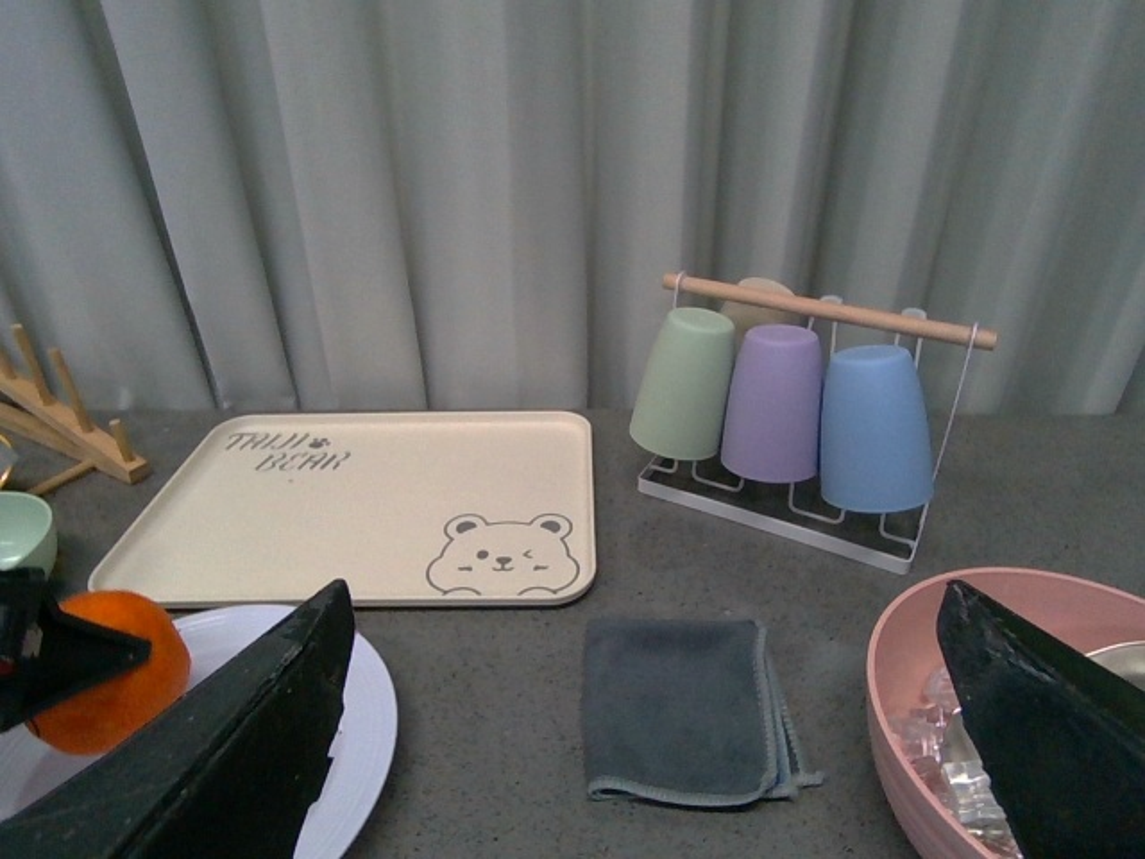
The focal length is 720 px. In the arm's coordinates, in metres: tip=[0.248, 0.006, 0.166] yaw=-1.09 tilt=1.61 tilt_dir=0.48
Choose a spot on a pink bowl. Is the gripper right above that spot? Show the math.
Pink bowl: at (1092, 616)
Spot straight below the gripper: below the picture
Gap right in the picture ≈ 0.274 m
Gap up in the picture ≈ 0.223 m
Picture right, in the arm's axes = (cos(yaw), sin(yaw)) = (cos(-1.09), sin(-1.09)) = (0.462, -0.887)
Picture up, in the arm's axes = (-sin(yaw), cos(yaw)) = (0.887, 0.462)
Move = gap right · picture right + gap up · picture up = 0.274 · (0.462, -0.887) + 0.223 · (0.887, 0.462) = (0.324, -0.140) m
New position = tip + move = (0.248, 0.006) + (0.324, -0.140) = (0.572, -0.134) m
Length of the move = √(0.324² + (-0.140)²) = 0.353 m
Lined up (within 0.02 m)? 0.353 ≥ 0.02, so no
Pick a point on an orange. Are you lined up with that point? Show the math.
Orange: at (90, 723)
Spot straight below the gripper: below the picture
Gap right in the picture ≈ -0.256 m
Gap up in the picture ≈ 0.167 m
Picture right, in the arm's axes = (cos(yaw), sin(yaw)) = (cos(-1.09), sin(-1.09)) = (0.462, -0.887)
Picture up, in the arm's axes = (-sin(yaw), cos(yaw)) = (0.887, 0.462)
Move = gap right · picture right + gap up · picture up = -0.256 · (0.462, -0.887) + 0.167 · (0.887, 0.462) = (0.030, 0.304) m
New position = tip + move = (0.248, 0.006) + (0.030, 0.304) = (0.278, 0.310) m
Length of the move = √(0.030² + 0.304²) = 0.305 m
Lined up (within 0.02 m)? 0.305 ≥ 0.02, so no
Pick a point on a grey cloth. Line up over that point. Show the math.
Grey cloth: at (686, 723)
Spot straight below the gripper: below the picture
Gap right in the picture ≈ 0.051 m
Gap up in the picture ≈ 0.217 m
Picture right, in the arm's axes = (cos(yaw), sin(yaw)) = (cos(-1.09), sin(-1.09)) = (0.462, -0.887)
Picture up, in the arm's axes = (-sin(yaw), cos(yaw)) = (0.887, 0.462)
Move = gap right · picture right + gap up · picture up = 0.051 · (0.462, -0.887) + 0.217 · (0.887, 0.462) = (0.216, 0.055) m
New position = tip + move = (0.248, 0.006) + (0.216, 0.055) = (0.464, 0.061) m
Length of the move = √(0.216² + 0.055²) = 0.223 m
Lined up already (within 0.02 m)? 0.223 ≥ 0.02, so no
